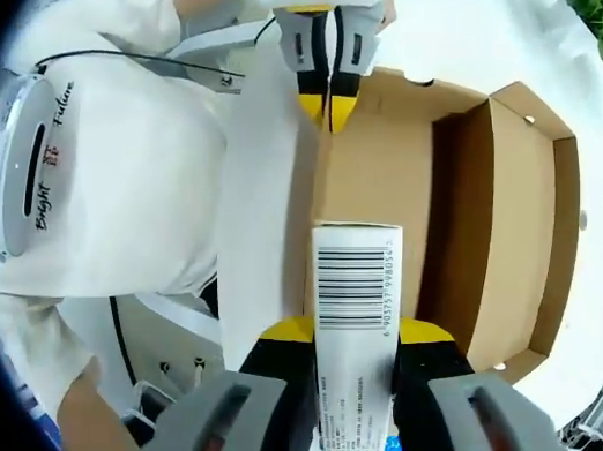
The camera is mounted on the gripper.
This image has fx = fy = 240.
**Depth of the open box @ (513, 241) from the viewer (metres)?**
0.165 metres

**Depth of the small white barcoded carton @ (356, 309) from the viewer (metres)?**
0.073 metres

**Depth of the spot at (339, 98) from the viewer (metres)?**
0.179 metres

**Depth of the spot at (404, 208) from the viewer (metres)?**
0.254 metres

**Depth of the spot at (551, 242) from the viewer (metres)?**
0.180 metres

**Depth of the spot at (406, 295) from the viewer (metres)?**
0.255 metres

